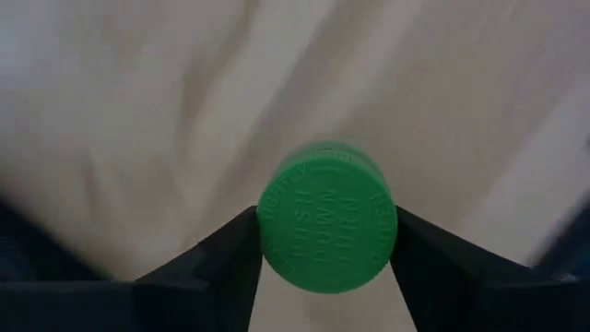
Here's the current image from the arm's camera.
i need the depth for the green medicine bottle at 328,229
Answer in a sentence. In this image, the depth of the green medicine bottle at 328,229 is roughly 9.0 centimeters.
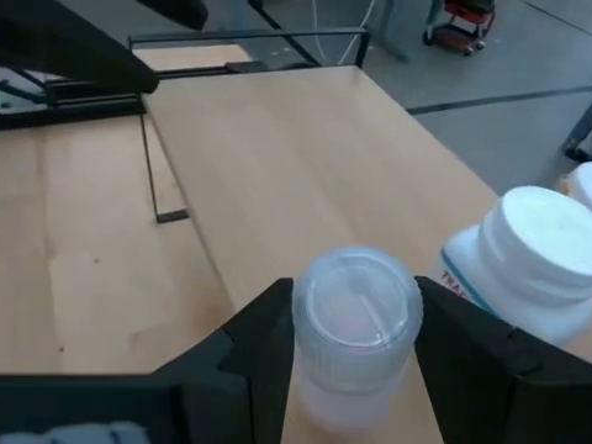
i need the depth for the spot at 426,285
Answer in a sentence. In this image, the depth of the spot at 426,285 is roughly 9.7 centimeters.
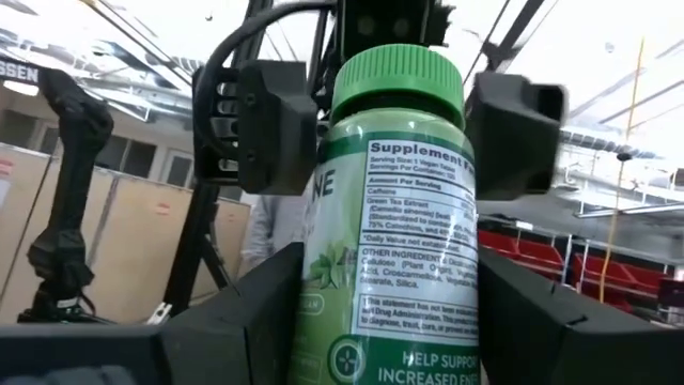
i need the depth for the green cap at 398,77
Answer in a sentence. In this image, the depth of the green cap at 398,77 is roughly 9.3 centimeters.
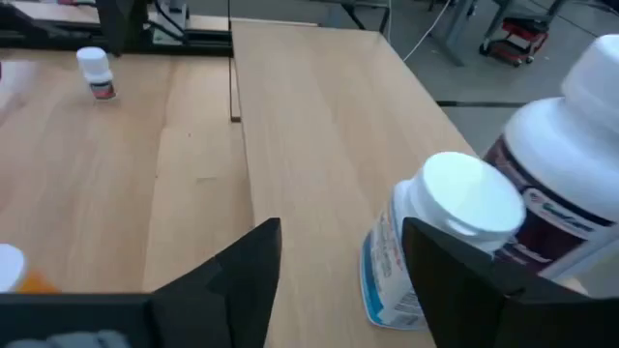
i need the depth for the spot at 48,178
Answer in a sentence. In this image, the depth of the spot at 48,178 is roughly 35.0 centimeters.
